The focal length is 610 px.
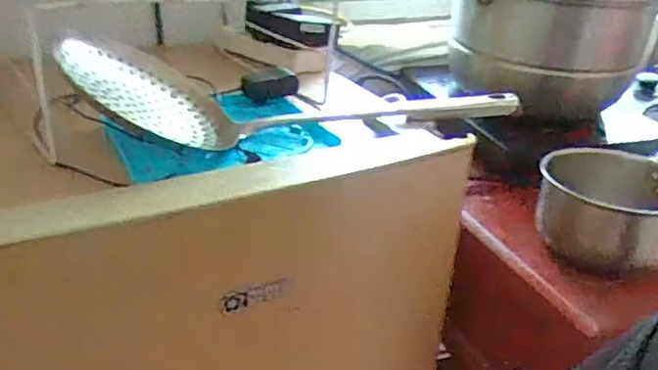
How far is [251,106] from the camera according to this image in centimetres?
61.8

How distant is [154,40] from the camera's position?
2.761 ft

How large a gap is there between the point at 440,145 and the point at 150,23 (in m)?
0.484

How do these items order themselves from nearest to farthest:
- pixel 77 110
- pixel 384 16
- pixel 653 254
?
pixel 77 110
pixel 653 254
pixel 384 16

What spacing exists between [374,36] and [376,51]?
14.3cm

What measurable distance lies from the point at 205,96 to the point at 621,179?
0.469 meters

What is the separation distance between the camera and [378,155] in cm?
50.3

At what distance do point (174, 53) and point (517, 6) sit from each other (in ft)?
1.516

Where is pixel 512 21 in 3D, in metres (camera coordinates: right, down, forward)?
(0.242, -0.216, 0.798)

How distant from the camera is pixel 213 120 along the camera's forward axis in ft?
1.857

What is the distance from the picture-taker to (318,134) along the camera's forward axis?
0.562 metres

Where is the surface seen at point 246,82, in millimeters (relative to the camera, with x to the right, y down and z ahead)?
(-85, -106, 627)

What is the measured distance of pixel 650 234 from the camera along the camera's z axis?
0.585 metres

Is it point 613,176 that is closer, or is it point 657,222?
point 657,222

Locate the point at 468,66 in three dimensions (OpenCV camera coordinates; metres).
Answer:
(0.236, -0.202, 1.027)

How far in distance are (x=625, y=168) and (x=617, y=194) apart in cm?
3.1

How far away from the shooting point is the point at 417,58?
3.471 feet

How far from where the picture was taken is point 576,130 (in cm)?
85.3

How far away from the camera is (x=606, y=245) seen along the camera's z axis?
1.958 feet

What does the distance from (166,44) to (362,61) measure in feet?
1.080

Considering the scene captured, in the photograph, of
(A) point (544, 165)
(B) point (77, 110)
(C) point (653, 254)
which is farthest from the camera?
(A) point (544, 165)

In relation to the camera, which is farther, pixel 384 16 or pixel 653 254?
pixel 384 16

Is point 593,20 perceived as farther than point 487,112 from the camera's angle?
Yes
